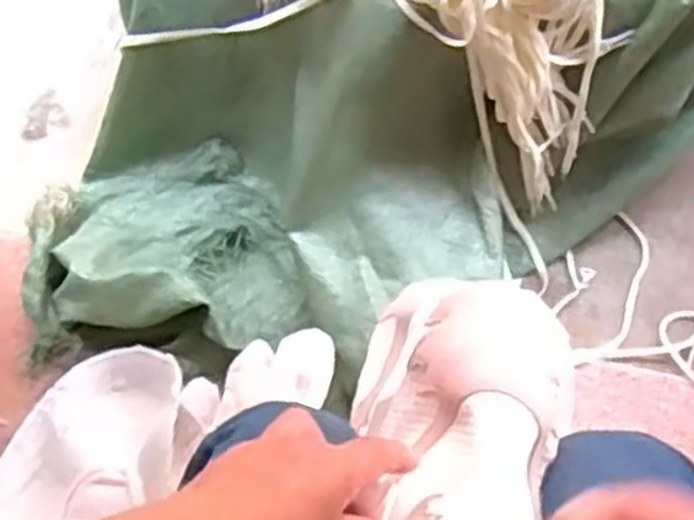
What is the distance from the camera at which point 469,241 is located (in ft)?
3.012

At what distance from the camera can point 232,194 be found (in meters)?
1.026

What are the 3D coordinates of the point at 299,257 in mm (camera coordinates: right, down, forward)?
(-48, -3, 954)

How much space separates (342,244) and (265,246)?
0.105m

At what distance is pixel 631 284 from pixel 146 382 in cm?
56.3

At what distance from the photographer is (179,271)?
0.946 meters

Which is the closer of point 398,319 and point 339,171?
point 398,319

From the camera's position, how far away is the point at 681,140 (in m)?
0.967

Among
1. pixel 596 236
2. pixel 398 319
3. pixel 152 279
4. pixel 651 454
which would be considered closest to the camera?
pixel 651 454

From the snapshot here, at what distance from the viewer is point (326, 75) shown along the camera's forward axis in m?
0.887

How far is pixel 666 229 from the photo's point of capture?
3.281ft

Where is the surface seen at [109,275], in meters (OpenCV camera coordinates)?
(-0.227, 0.015, 0.913)

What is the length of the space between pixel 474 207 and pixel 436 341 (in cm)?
41.7

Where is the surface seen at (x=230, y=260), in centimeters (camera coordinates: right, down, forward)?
(-12.2, -0.1, 99.4)

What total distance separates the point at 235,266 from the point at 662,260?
1.506 ft

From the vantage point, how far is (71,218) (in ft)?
3.339

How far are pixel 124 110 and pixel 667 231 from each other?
1.970 feet

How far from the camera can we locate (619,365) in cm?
93.8

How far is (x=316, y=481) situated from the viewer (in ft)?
1.265

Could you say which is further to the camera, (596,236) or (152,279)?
(596,236)

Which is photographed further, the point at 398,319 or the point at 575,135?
the point at 575,135

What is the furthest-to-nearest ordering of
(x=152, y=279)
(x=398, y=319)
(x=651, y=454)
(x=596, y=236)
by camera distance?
(x=596, y=236), (x=152, y=279), (x=398, y=319), (x=651, y=454)

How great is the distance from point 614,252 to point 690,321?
108 mm
